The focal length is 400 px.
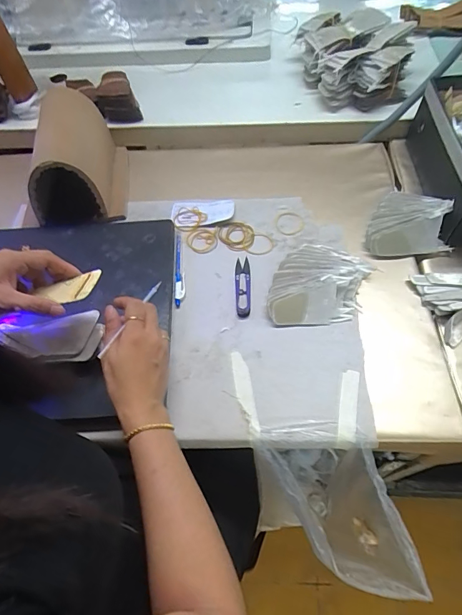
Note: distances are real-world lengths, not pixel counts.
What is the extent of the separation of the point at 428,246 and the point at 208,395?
0.38 metres

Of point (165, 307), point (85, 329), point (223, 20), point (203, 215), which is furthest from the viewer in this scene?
point (223, 20)

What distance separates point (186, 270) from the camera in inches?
22.89

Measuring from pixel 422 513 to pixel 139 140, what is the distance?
3.666ft

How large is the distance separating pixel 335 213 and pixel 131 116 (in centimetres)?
40.2

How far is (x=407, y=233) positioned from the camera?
54.6cm

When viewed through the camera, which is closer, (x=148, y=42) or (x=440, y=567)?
(x=148, y=42)

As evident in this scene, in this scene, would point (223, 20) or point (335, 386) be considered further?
point (223, 20)

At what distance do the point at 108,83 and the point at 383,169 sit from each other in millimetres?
497

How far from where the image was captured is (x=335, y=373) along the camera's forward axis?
485 mm

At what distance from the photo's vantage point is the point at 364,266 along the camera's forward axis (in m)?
0.53

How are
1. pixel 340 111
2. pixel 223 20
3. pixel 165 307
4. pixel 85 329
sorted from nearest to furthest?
pixel 85 329 → pixel 165 307 → pixel 340 111 → pixel 223 20

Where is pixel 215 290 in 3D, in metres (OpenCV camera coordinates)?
(-0.023, -0.023, 0.559)

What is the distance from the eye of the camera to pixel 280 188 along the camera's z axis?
670 millimetres

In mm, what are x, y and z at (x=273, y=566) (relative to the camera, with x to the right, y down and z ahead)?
(101, 622, 951)

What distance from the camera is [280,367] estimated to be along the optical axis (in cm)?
49.3

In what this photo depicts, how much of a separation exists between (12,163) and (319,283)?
2.136ft

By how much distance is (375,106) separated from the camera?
69.4 centimetres

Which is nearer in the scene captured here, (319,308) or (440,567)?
(319,308)

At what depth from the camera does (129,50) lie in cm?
78.2

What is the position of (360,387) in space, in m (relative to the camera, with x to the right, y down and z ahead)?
(0.155, 0.096, 0.472)

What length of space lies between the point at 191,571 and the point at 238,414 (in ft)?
0.59

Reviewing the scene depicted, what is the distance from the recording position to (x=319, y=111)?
0.70 metres
